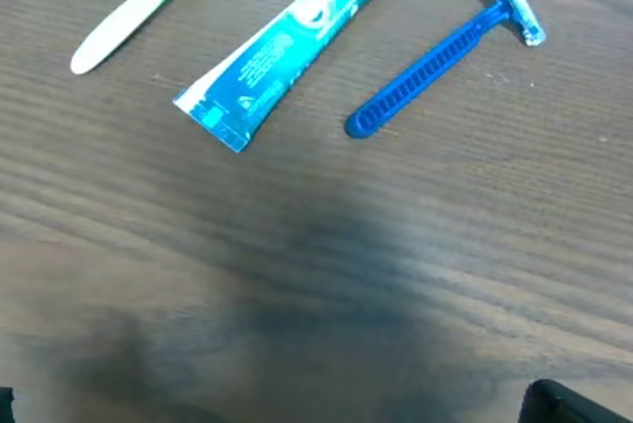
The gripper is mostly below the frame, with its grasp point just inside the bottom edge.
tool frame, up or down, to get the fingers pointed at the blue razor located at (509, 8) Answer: up
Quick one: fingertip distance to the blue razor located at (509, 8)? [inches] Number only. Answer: 9.0
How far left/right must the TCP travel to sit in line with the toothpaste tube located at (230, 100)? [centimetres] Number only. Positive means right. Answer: -1.0
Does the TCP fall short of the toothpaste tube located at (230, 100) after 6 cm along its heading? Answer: yes
